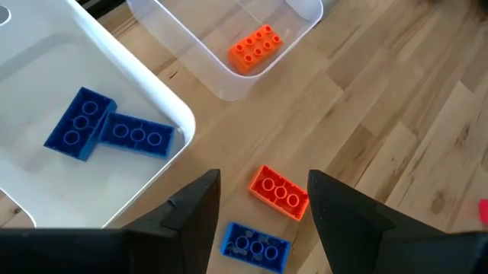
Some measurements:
Q1. For the quickest grab of the blue block at (73,137), should the gripper parked at the left or right edge of the picture be used?
A1. Left

Q2. In a frame centered on the blue block at (73,137) with image x pointing right, is the x coordinate of the orange block at (260,45) negative or positive?
A2. Positive

